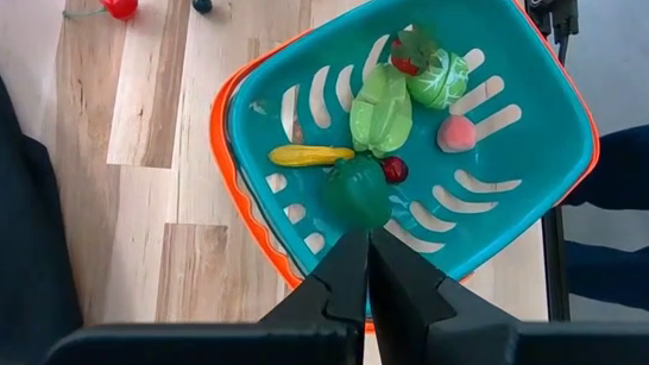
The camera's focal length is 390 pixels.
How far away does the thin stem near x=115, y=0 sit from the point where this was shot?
11.1 inches.
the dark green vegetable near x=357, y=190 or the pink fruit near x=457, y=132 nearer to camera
The dark green vegetable.
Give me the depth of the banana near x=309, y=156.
11.6 inches.
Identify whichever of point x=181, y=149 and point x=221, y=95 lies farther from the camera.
Point x=181, y=149.
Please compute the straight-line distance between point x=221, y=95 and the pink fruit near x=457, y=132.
7.5 inches.
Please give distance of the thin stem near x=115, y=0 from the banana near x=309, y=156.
7.1 inches.
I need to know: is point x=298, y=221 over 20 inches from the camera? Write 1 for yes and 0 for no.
0
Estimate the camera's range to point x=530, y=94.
11.3 inches.
